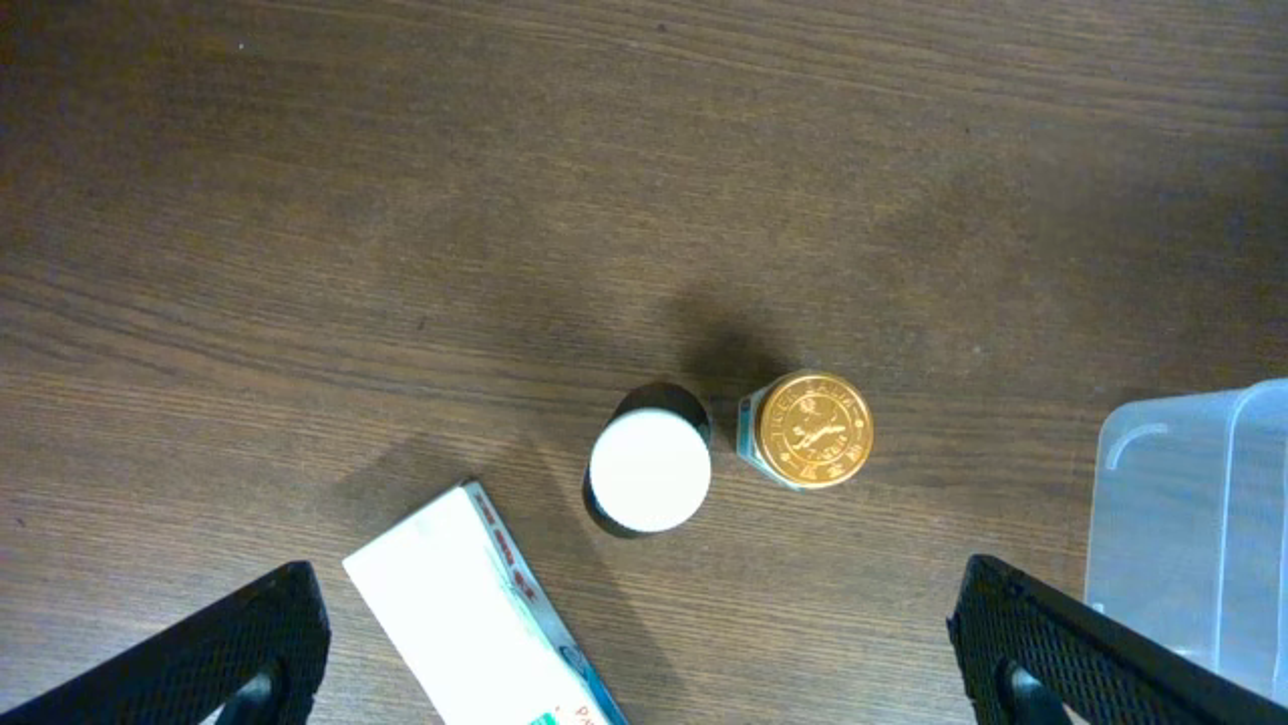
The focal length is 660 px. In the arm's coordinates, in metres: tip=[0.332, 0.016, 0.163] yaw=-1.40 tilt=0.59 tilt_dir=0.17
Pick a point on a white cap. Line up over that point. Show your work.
White cap: pixel (651, 456)
Spot straight below the gripper: (642, 535)
Error right in the picture ≈ 0.002 m
Error up in the picture ≈ 0.020 m
Picture right, in the arm's axes = (cos(yaw), sin(yaw)) = (cos(-1.40), sin(-1.40)) = (0.170, -0.985)
Picture up, in the arm's axes = (-sin(yaw), cos(yaw)) = (0.985, 0.170)
Move = error right * picture right + error up * picture up = 0.002 * (0.170, -0.985) + 0.020 * (0.985, 0.170) = (0.020, 0.001) m
New position = tip + move = (0.332, 0.016) + (0.020, 0.001) = (0.352, 0.017) m
Distance to move = sqrt(0.020^2 + 0.001^2) = 0.02002 m
Lined up already (within 0.02 m)? 0.02002 >= 0.02, so no
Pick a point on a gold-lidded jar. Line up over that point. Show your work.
Gold-lidded jar: pixel (808, 431)
Spot straight below the gripper: (642, 535)
Error right in the picture ≈ 0.056 m
Error up in the picture ≈ 0.028 m
Picture right, in the arm's axes = (cos(yaw), sin(yaw)) = (cos(-1.40), sin(-1.40)) = (0.170, -0.985)
Picture up, in the arm's axes = (-sin(yaw), cos(yaw)) = (0.985, 0.170)
Move = error right * picture right + error up * picture up = 0.056 * (0.170, -0.985) + 0.028 * (0.985, 0.170) = (0.037, -0.050) m
New position = tip + move = (0.332, 0.016) + (0.037, -0.050) = (0.369, -0.034) m
Distance to move = sqrt(0.037^2 + (-0.050)^2) = 0.062 m
Lined up already (within 0.02 m)? 0.062 >= 0.02, so no
